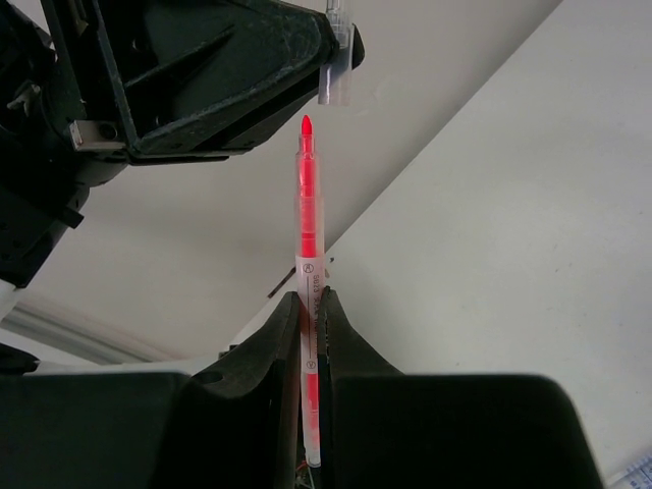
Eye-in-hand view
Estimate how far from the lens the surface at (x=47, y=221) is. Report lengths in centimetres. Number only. 23.2
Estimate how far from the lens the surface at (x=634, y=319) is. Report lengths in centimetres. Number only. 30.2
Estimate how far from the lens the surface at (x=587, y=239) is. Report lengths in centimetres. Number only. 36.1
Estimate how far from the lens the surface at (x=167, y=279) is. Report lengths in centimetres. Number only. 66.5
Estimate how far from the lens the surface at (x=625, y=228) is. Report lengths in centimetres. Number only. 34.2
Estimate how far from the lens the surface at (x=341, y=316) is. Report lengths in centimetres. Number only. 11.5
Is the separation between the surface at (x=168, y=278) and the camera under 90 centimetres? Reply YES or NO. YES.
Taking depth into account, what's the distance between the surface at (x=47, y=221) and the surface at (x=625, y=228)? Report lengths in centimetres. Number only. 43.3
